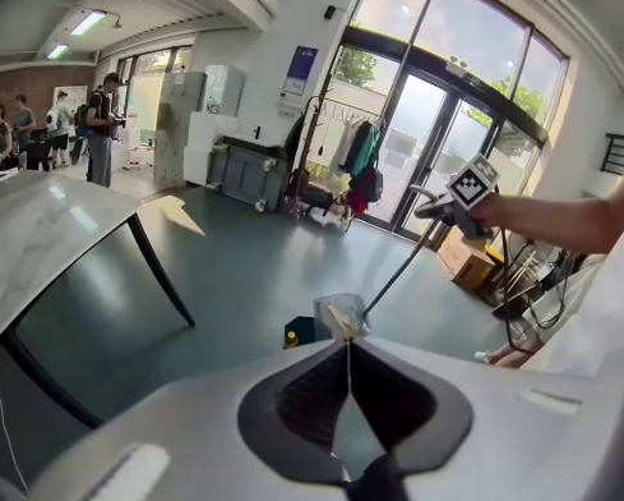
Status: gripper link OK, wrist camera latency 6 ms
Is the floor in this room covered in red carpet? No, it isn't.
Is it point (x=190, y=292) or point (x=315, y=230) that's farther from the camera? point (x=315, y=230)
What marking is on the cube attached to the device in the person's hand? It has a black and white square fiducial-style pattern.
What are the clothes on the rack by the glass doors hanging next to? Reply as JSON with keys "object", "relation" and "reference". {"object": "clothes rack", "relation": "next to", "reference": "glass doors"}
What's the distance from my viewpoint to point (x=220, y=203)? 2.25 meters
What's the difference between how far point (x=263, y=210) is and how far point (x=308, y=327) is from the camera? 1.44 meters
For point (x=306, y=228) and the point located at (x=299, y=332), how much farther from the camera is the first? 1.39 meters
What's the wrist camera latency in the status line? The wrist camera latency is 6 ms.
